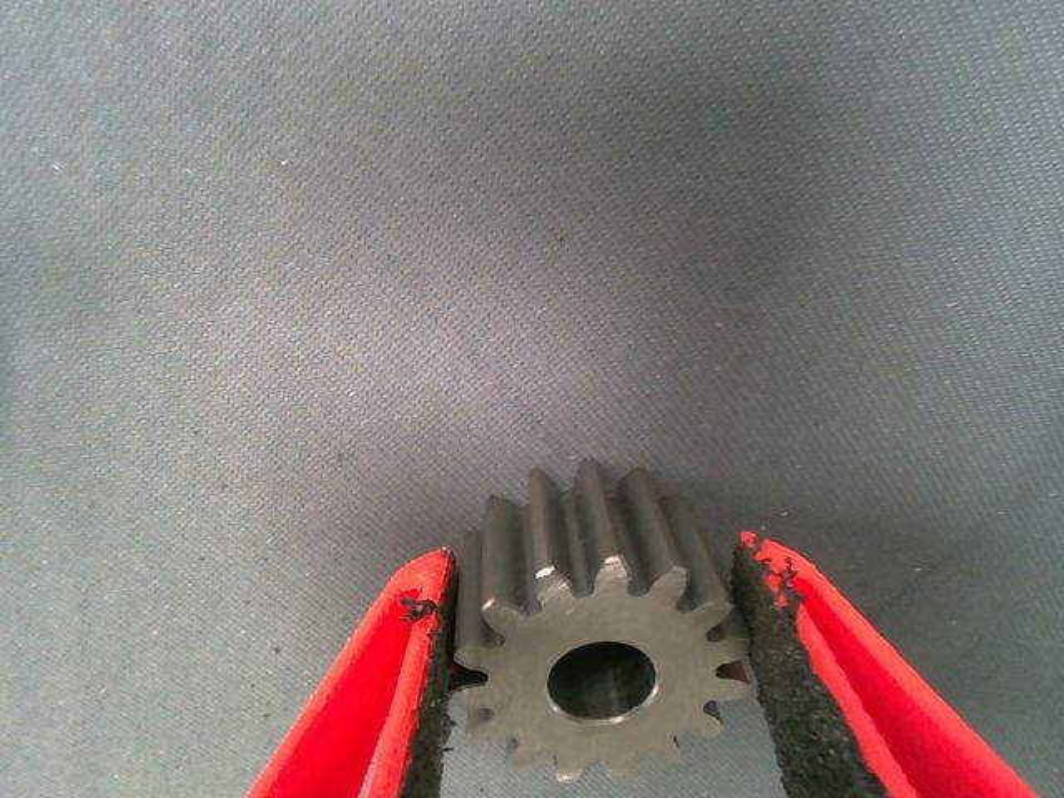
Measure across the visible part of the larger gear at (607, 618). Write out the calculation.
Physical size ≈ 3.5 cm
Opposite edges: (456, 628), (731, 611)
Apparent size = √((731 − 456)² + (628 − 611)²) = 276 px
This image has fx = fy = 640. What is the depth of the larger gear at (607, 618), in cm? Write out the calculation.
Depth = focal length × physical size / apparent size = 640 × 3.5 / 276 = 8.1 cm
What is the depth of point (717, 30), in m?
0.080
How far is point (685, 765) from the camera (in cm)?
13.6
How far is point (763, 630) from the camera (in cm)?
7.9
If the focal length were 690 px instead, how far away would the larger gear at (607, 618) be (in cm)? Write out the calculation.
Depth = focal length × physical size / apparent size = 690 × 3.5 / 276 = 8.8 cm
